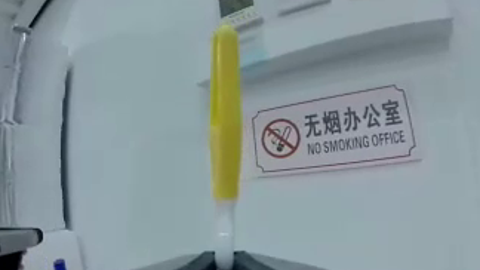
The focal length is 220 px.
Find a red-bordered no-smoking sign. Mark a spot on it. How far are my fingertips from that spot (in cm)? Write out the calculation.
Where the fingertips would meet: at (211, 249), depth ≈ 10.7 cm
Red-bordered no-smoking sign: at (279, 138), depth ≈ 37.0 cm
Forward = object depth − fingertip depth = 37.0 − 10.7 = 26.3 cm
Right of the fingertips ≈ 9.7 cm
Down from the fingertips ≈ -6.2 cm
Distance = √(forward² + right² + down²) = √(26.3² + 9.7² + (-6.2)²) = 28.7 cm
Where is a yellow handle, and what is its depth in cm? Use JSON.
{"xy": [224, 91], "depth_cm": 10.9}
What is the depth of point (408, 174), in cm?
26.8
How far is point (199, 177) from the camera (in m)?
0.438
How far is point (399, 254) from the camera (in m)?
0.258
